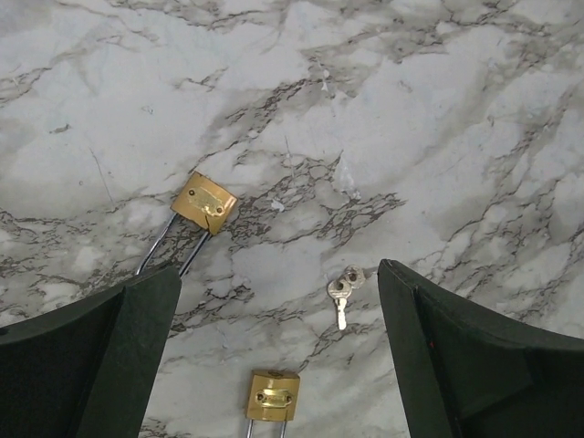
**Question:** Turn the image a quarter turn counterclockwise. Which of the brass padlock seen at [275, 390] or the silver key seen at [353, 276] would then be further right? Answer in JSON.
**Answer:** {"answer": "the brass padlock"}

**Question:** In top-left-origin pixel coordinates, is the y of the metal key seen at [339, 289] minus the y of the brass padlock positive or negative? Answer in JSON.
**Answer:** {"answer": "negative"}

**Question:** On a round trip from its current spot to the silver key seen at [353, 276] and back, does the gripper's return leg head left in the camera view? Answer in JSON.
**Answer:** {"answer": "yes"}

